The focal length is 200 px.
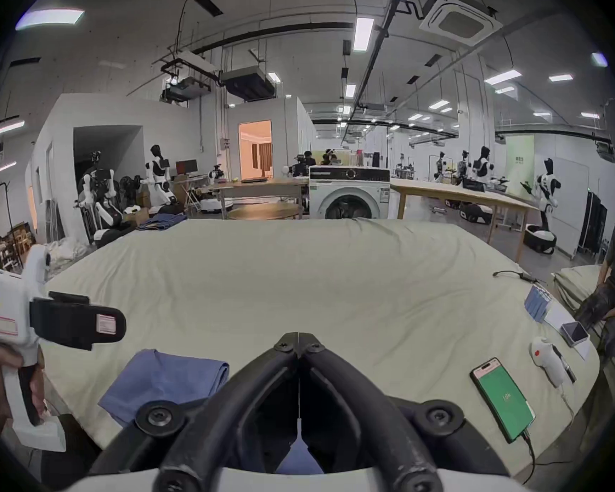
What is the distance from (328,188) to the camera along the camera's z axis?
1.382 m

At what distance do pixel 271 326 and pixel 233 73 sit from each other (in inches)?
232.64

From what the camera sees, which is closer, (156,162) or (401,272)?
(401,272)

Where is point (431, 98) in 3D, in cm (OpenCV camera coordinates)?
(480.5, -559.0, 535.5)

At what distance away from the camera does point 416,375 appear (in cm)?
24.3

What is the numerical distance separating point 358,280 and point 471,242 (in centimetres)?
67.2

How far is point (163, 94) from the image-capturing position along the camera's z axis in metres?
3.568

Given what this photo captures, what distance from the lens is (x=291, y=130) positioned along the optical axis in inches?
218.67

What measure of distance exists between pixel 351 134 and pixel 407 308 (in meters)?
8.019

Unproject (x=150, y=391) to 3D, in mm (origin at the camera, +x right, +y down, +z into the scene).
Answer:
(-237, 224, 190)

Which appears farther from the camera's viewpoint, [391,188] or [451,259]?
[391,188]

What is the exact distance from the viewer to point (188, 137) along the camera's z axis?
4.699 m

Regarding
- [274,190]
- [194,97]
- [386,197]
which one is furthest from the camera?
[194,97]

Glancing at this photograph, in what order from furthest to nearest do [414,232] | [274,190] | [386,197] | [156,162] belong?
[156,162] > [274,190] > [386,197] > [414,232]

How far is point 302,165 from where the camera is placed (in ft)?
8.828

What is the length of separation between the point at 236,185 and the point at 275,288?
1340 mm

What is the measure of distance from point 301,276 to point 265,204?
6.135 ft

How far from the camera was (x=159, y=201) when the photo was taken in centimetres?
320.2

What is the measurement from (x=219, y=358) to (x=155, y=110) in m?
6.046

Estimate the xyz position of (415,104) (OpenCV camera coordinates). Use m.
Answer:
(4.325, -5.541, 5.911)

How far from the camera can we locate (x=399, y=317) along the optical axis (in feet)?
1.222

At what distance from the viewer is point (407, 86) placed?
5713 mm

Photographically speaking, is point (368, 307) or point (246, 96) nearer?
point (368, 307)
